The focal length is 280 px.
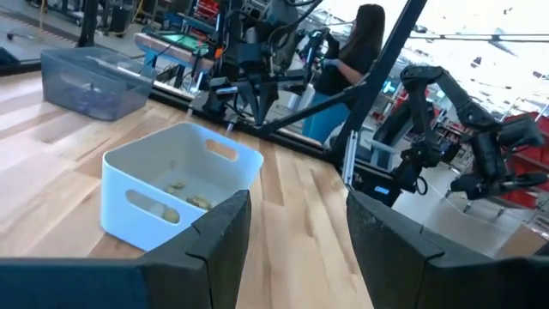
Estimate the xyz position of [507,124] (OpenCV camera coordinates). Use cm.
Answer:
(56.8, -8.0, 67.6)

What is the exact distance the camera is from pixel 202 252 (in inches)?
2.38

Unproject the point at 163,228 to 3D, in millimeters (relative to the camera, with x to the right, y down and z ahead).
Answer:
(-107, 68, 261)

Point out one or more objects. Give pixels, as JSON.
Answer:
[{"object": "whitish tray", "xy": [181, 193]}, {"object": "person", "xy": [347, 51]}]

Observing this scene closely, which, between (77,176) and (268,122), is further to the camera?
(268,122)

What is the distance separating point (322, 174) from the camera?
2.293 ft

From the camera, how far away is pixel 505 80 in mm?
3606

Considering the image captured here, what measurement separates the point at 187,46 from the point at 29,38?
9.273 ft

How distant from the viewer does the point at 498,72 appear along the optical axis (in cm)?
363.1

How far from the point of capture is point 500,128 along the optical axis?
679 millimetres

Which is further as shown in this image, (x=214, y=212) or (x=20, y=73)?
(x=20, y=73)

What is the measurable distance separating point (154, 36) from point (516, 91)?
168.98 inches

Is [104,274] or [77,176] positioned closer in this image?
[104,274]

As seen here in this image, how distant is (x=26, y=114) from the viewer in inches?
16.70

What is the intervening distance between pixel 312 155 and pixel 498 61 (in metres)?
4.192

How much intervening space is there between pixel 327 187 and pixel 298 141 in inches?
8.43

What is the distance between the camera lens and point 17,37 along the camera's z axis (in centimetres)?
308.3

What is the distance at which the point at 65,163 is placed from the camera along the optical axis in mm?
361
